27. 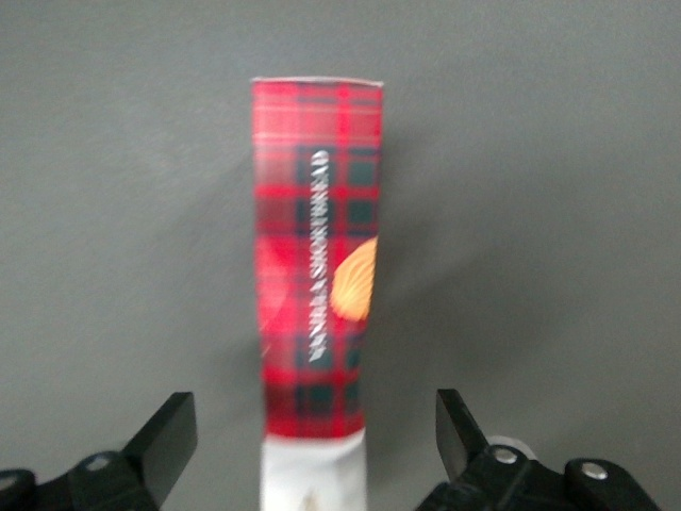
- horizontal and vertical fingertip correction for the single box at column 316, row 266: 3 millimetres right; 55 millimetres up
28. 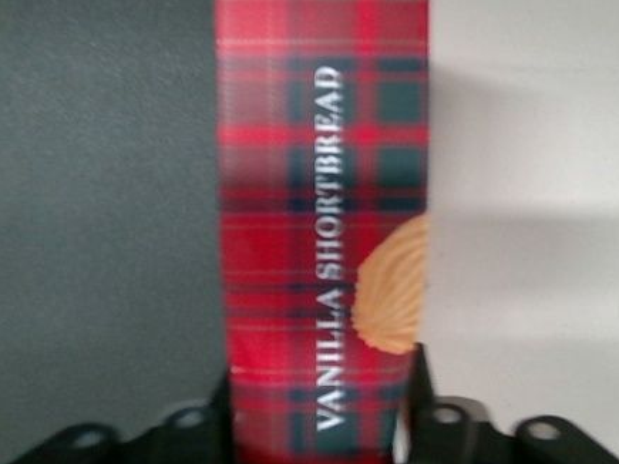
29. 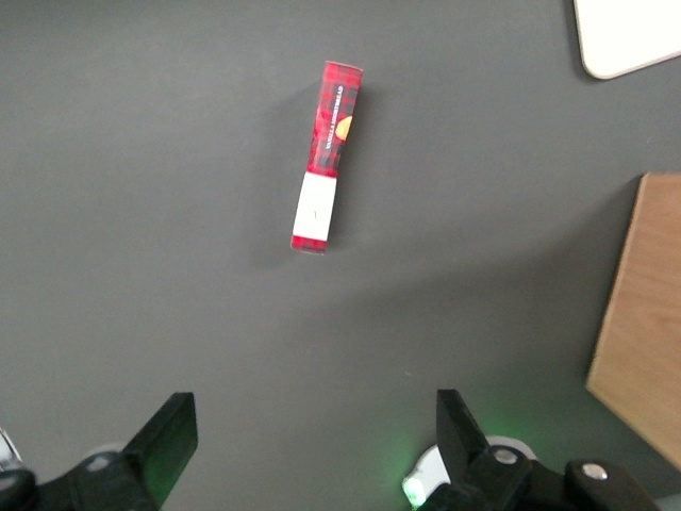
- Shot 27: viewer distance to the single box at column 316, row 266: 133 millimetres
